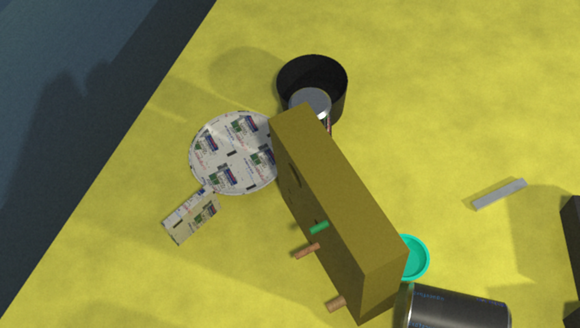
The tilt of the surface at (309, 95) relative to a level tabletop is 0 degrees.
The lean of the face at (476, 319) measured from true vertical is 89 degrees.
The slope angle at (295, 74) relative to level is 85 degrees.
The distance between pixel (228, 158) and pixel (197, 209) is 11.1 centimetres.
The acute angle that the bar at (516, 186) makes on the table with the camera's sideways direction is 26 degrees.
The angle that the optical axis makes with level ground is 59 degrees.
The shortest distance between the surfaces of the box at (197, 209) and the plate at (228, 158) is 0.8 centimetres.
